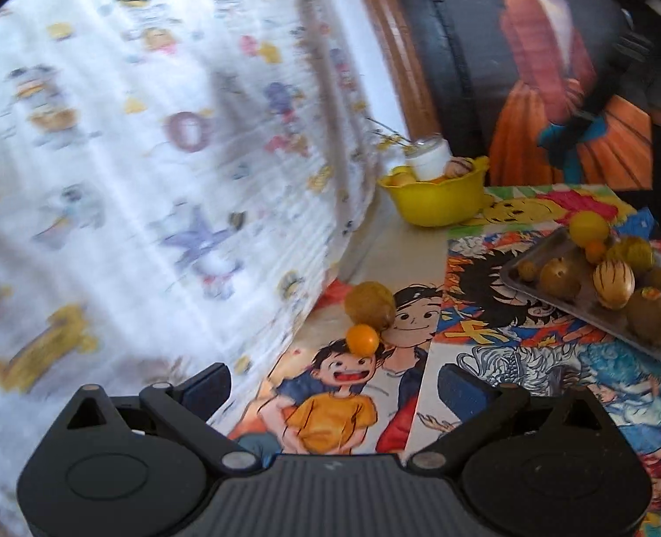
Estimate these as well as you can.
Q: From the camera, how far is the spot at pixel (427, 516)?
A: about 0.041 m
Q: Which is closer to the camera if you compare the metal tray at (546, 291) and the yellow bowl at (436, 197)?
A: the metal tray
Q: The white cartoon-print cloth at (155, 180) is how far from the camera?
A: about 0.176 m
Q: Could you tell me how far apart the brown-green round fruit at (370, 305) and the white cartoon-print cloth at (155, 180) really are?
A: about 0.236 m
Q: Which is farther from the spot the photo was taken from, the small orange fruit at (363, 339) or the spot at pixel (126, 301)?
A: the small orange fruit at (363, 339)
